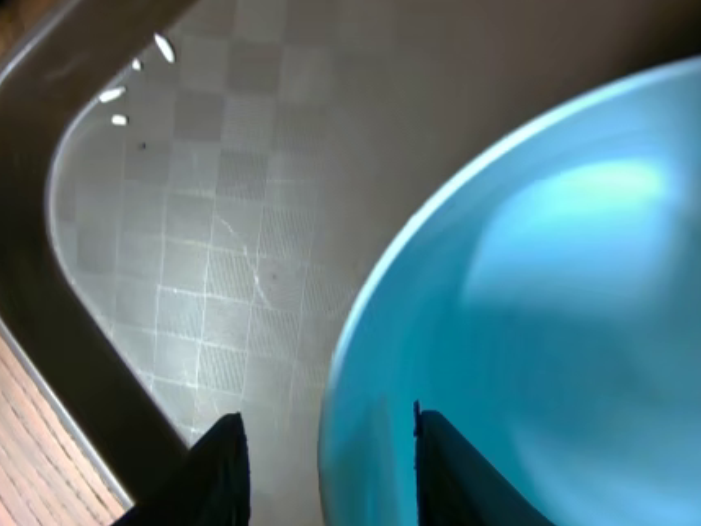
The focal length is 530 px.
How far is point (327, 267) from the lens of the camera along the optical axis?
0.428ft

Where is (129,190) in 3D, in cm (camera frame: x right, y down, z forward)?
(-5.7, -1.9, 13.3)

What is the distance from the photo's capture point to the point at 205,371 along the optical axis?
13.9 centimetres

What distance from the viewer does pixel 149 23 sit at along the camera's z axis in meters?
0.124

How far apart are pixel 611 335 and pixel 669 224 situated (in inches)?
1.01

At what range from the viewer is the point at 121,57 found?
0.414 feet

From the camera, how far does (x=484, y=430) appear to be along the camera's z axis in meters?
0.119

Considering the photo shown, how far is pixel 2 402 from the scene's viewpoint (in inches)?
5.99

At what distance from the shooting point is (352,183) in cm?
12.6

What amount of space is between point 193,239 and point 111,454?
59 millimetres

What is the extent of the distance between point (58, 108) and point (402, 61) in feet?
0.284

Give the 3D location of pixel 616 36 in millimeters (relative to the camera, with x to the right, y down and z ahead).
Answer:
(56, -48, 115)

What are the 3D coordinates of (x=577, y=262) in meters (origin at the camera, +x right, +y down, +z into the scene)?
(0.047, 0.000, 0.112)

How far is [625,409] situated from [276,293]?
0.083 m

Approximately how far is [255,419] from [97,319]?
5.1cm

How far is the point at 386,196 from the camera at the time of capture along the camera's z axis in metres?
0.126

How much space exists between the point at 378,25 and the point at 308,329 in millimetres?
74

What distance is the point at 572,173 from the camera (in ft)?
0.342
